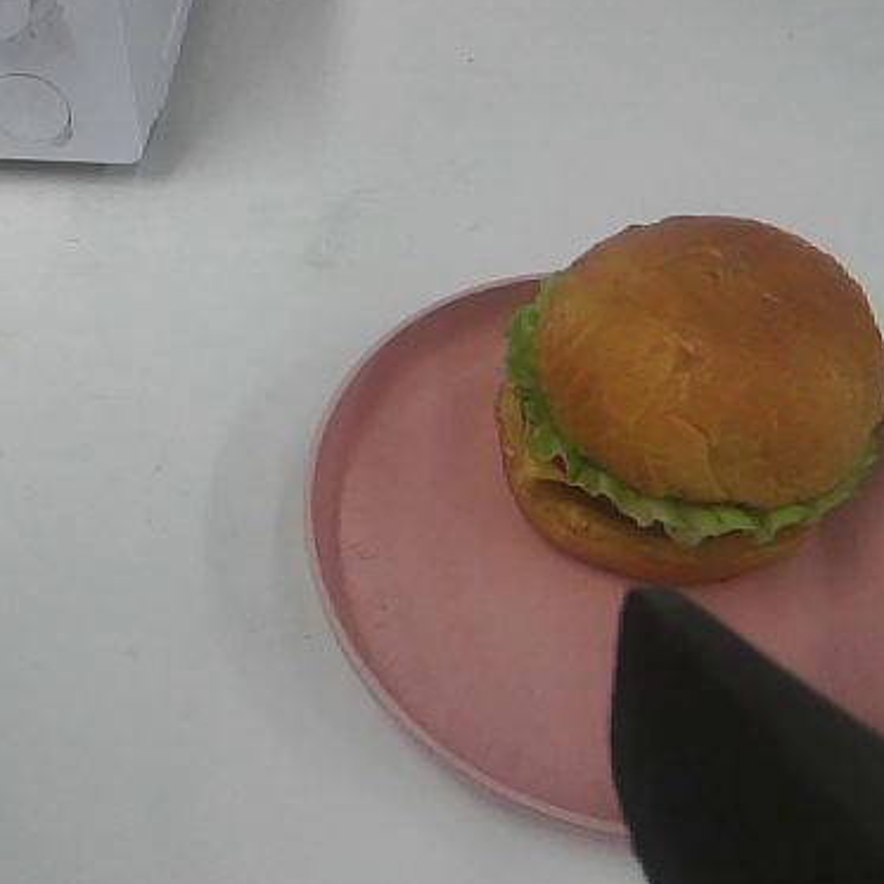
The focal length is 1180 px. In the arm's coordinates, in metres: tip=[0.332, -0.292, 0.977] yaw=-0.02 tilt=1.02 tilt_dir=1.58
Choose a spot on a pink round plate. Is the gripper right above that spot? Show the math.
Pink round plate: pixel (427, 593)
Where the gripper would land: below the picture
Offset right in the picture: about 0.043 m
Offset up in the picture: about 0.130 m
Picture right, in the arm's axes = (cos(yaw), sin(yaw)) = (cos(-0.02), sin(-0.02)) = (1.000, -0.020)
Picture up, in the arm's axes = (-sin(yaw), cos(yaw)) = (0.020, 1.000)
Move = offset right * picture right + offset up * picture up = 0.043 * (1.000, -0.020) + 0.130 * (0.020, 1.000) = (0.046, 0.129) m
Target = tip + move = (0.332, -0.292) + (0.046, 0.129) = (0.378, -0.163) m
Distance to move = sqrt(0.046^2 + 0.129^2) = 0.137 m
Lined up (within 0.02 m)? 0.137 >= 0.02, so no
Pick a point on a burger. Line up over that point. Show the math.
Burger: pixel (695, 396)
Where the gripper would land: below the picture
Offset right in the picture: about 0.112 m
Offset up in the picture: about 0.145 m
Picture right, in the arm's axes = (cos(yaw), sin(yaw)) = (cos(-0.02), sin(-0.02)) = (1.000, -0.020)
Picture up, in the arm's axes = (-sin(yaw), cos(yaw)) = (0.020, 1.000)
Move = offset right * picture right + offset up * picture up = 0.112 * (1.000, -0.020) + 0.145 * (0.020, 1.000) = (0.115, 0.143) m
Target = tip + move = (0.332, -0.292) + (0.115, 0.143) = (0.447, -0.149) m
Distance to move = sqrt(0.115^2 + 0.143^2) = 0.184 m
Lined up before the move (within 0.02 m)? 0.184 >= 0.02, so no
